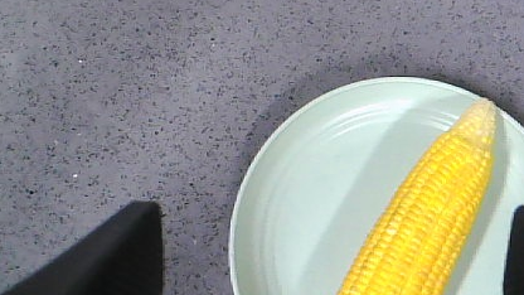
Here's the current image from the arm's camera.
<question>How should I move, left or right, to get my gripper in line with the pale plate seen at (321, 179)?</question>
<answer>left</answer>
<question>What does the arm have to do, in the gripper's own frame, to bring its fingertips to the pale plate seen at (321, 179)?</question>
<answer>0.011 m left, then 0.120 m down, then 0.247 m forward</answer>
